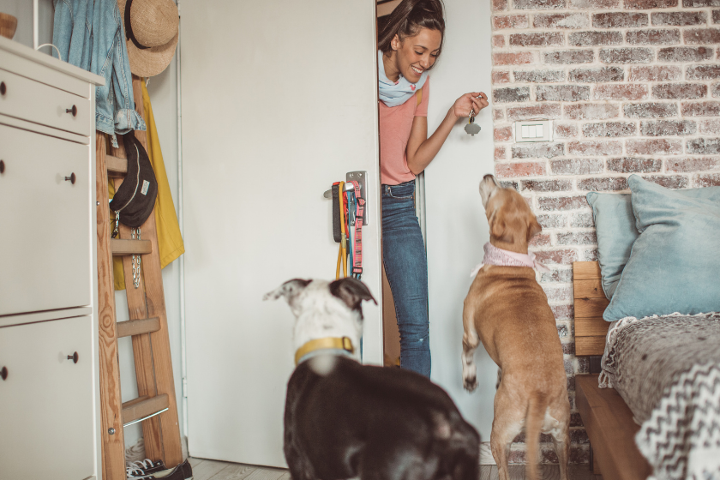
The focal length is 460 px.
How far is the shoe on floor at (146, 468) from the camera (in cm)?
194.6
